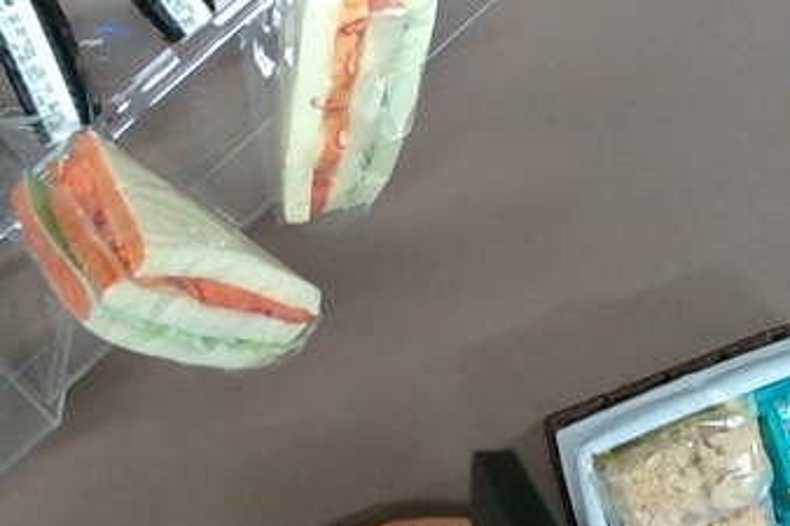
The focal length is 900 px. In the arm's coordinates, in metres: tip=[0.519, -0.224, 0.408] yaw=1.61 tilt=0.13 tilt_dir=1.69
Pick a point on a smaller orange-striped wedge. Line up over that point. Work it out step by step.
Smaller orange-striped wedge: pixel (167, 260)
Where the gripper would land: (186, 241)
Gap right in the picture ≈ -0.007 m
Gap up in the picture ≈ -0.005 m
Picture right, in the arm's axes = (cos(yaw), sin(yaw)) = (cos(1.61), sin(1.61)) = (-0.039, 0.999)
Picture up, in the arm's axes = (-sin(yaw), cos(yaw)) = (-0.999, -0.039)
Move = gap right * picture right + gap up * picture up = -0.007 * (-0.039, 0.999) + (-0.005) * (-0.999, -0.039) = (0.005, -0.007) m
Goal = tip + move = (0.519, -0.224) + (0.005, -0.007) = (0.524, -0.231) m
Length of the move = sqrt(0.005^2 + (-0.007)^2) = 0.009 m
Lined up to begin with (within 0.02 m)? 0.009 < 0.02, so yes
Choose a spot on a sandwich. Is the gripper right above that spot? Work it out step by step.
Sandwich: pixel (337, 52)
Where the gripper would land: (186, 241)
Gap right in the picture ≈ 0.057 m
Gap up in the picture ≈ 0.067 m
Picture right, in the arm's axes = (cos(yaw), sin(yaw)) = (cos(1.61), sin(1.61)) = (-0.039, 0.999)
Picture up, in the arm's axes = (-sin(yaw), cos(yaw)) = (-0.999, -0.039)
Move = gap right * picture right + gap up * picture up = 0.057 * (-0.039, 0.999) + 0.067 * (-0.999, -0.039) = (-0.069, 0.054) m
Goal = tip + move = (0.519, -0.224) + (-0.069, 0.054) = (0.450, -0.170) m
Length of the move = sqrt((-0.069)^2 + 0.054^2) = 0.088 m
Lined up (within 0.02 m)? 0.088 >= 0.02, so no
